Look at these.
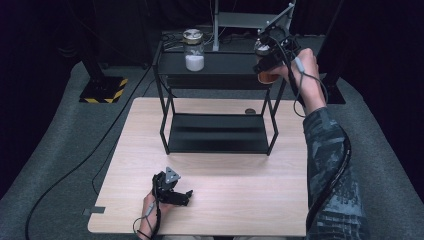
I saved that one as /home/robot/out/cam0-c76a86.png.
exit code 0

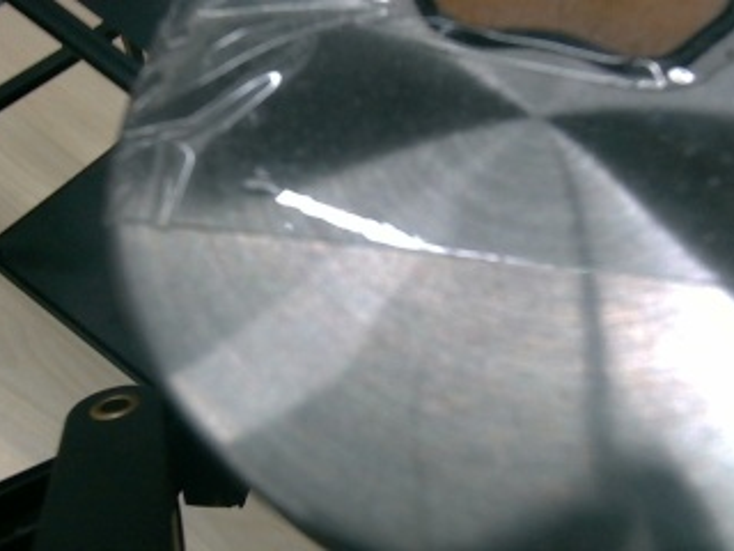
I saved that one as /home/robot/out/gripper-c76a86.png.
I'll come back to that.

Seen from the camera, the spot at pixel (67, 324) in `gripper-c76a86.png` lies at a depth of 0.492 m.
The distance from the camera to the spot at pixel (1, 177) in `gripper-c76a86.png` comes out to 0.536 m.
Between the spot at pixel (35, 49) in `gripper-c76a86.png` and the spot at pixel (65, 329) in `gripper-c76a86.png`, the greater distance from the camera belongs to the spot at pixel (35, 49) in `gripper-c76a86.png`.
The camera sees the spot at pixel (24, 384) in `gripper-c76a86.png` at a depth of 0.469 m.
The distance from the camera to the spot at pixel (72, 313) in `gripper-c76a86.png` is 0.494 m.
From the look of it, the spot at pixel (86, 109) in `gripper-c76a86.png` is 0.584 m from the camera.
